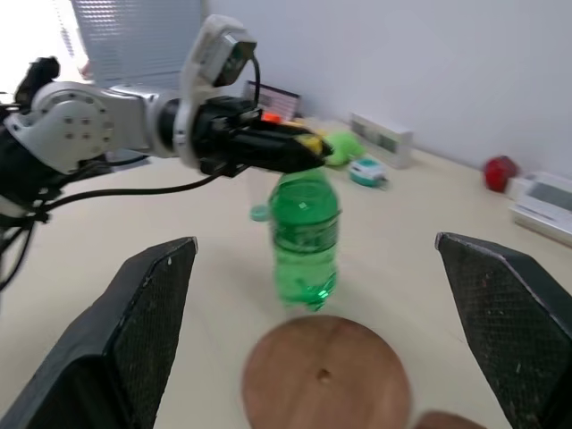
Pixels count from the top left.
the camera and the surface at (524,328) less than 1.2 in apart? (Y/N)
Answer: N.
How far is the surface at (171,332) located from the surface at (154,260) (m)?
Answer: 0.017
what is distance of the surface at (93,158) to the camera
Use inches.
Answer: 11.4
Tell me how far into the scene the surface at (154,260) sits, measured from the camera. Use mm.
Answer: 77
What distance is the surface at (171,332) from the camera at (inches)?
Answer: 3.2
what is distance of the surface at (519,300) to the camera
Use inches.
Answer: 2.7
